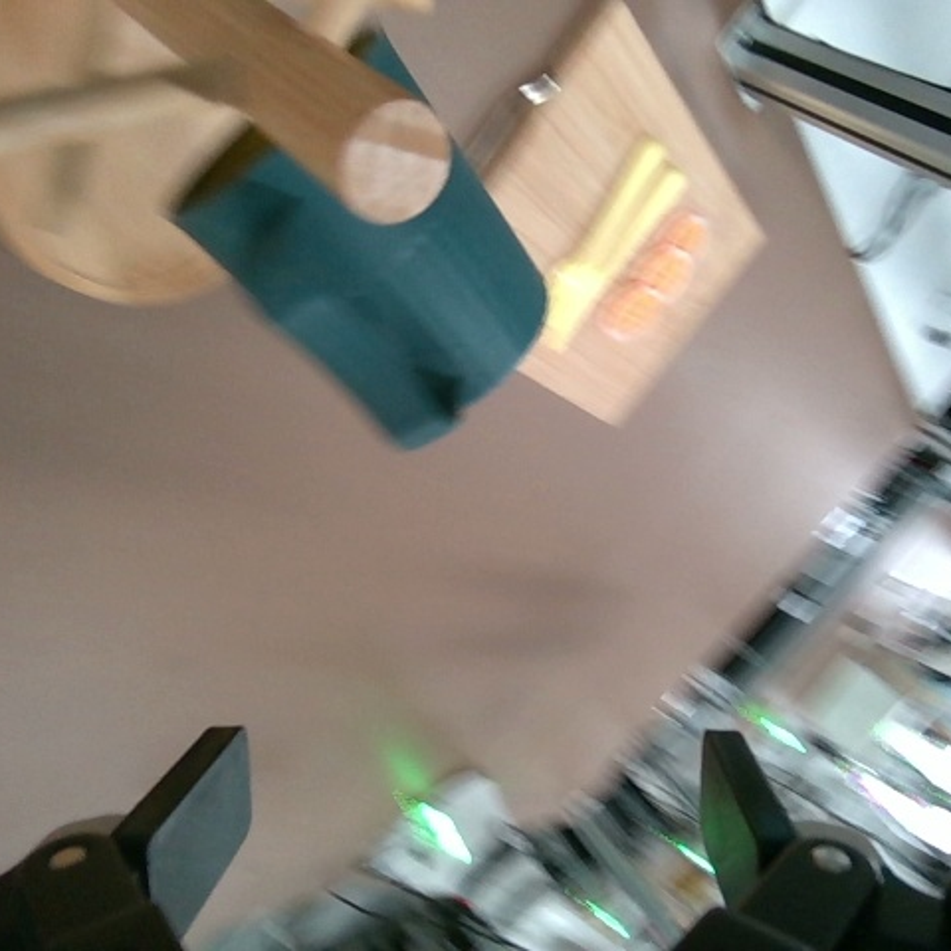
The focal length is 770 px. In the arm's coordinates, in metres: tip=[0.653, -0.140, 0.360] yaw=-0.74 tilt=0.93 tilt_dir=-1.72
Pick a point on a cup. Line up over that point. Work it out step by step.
Cup: at (401, 296)
Spot straight below the gripper: (46, 185)
Error right in the picture ~ 0.054 m
Error up in the picture ~ 0.041 m, ignoring height (the point only appears below the landing spot because of the viewpoint)
Picture right, in the arm's axes = (cos(yaw), sin(yaw)) = (cos(-0.74), sin(-0.74)) = (0.738, -0.674)
Picture up, in the arm's axes = (-sin(yaw), cos(yaw)) = (0.674, 0.738)
Move = error right * picture right + error up * picture up = 0.054 * (0.738, -0.674) + 0.041 * (0.674, 0.738) = (0.067, -0.006) m
Target = tip + move = (0.653, -0.140) + (0.067, -0.006) = (0.720, -0.146) m
Distance to move = sqrt(0.067**2 + (-0.006)**2) = 0.067 m
Lined up to begin with (within 0.02 m)? 0.067 >= 0.02, so no
